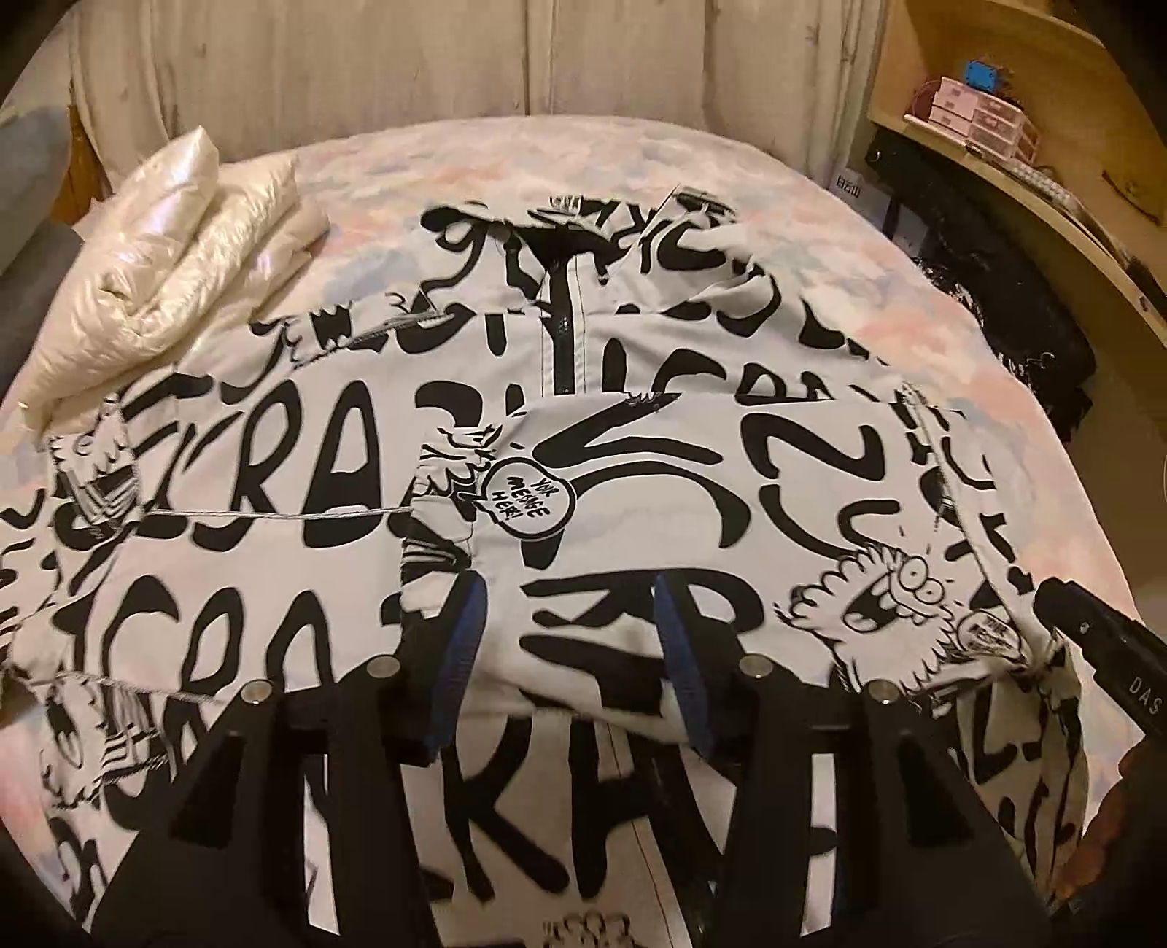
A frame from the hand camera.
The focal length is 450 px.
Operator: Edge to edge, how wide is the speech bubble seen at (524, 498)? No need to be exact. Tell me briefly.
Robot: 49 mm or so.
Operator: Guess how far the speech bubble seen at (524, 498) is from the lens. No need to be exact. Tell me briefly.
Robot: 226 mm or so.
